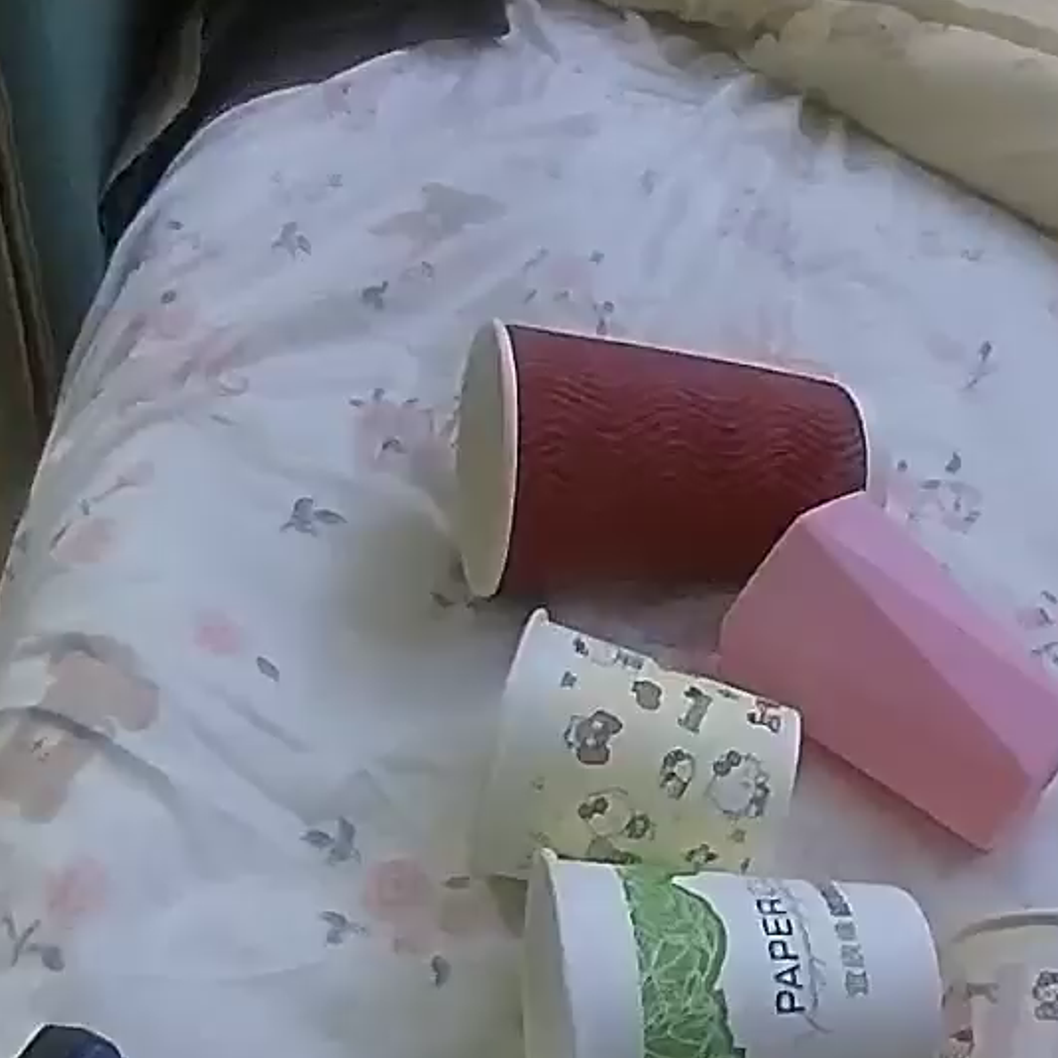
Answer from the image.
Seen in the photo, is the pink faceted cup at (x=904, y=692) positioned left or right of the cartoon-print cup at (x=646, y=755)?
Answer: right
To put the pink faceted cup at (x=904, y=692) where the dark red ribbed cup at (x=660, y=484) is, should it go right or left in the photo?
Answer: left
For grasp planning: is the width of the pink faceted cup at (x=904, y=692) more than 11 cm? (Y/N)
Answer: N.
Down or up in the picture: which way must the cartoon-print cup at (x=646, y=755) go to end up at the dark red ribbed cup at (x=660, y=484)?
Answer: up
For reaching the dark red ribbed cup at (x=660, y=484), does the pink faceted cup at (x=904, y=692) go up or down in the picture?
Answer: up
